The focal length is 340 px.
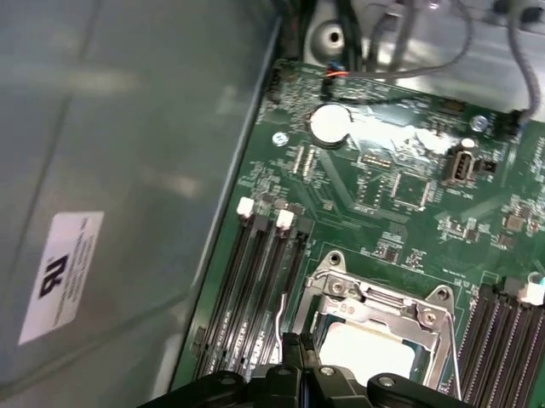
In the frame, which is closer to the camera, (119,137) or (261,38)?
(119,137)

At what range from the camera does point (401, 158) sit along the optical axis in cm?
17.3

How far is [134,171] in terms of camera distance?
9.4cm

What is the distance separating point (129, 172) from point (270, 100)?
11.1 centimetres

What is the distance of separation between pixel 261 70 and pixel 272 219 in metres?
0.079

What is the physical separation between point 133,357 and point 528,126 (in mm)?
211

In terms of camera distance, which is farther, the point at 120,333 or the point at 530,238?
the point at 530,238

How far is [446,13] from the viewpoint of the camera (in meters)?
0.184

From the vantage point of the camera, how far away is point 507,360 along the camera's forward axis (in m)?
0.158

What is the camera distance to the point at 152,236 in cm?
11.6

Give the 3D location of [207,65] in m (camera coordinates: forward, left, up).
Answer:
(0.116, 0.022, 0.050)

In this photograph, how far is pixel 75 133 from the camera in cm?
6.9

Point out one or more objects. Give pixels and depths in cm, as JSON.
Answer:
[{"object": "cover", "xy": [375, 296], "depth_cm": 16.5}]

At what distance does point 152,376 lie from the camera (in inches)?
6.53

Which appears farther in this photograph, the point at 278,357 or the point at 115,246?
the point at 278,357

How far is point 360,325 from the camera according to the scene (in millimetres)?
166

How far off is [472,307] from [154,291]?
14.9 centimetres

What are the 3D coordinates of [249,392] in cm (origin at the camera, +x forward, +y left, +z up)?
(9.8, 0.6, -5.4)
